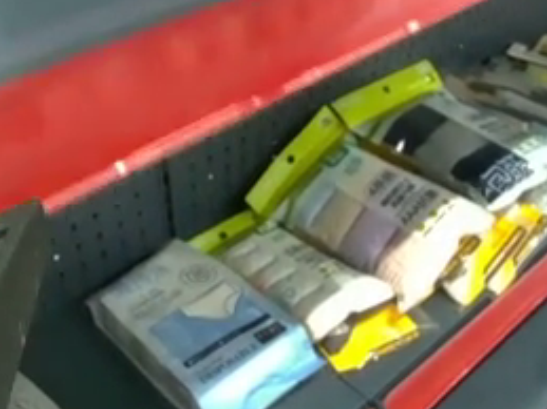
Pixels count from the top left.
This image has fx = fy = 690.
point column 203, row 239 depth: 76.8 cm
deeper object, point column 254, row 224 vs point column 535, row 323: Point column 535, row 323
point column 482, row 226 camera depth: 69.2 cm
point column 311, row 51 distance to camera: 29.1 cm
direct distance point column 311, row 51–point column 535, row 323: 100.4 cm
range to point column 518, row 100: 91.4 cm
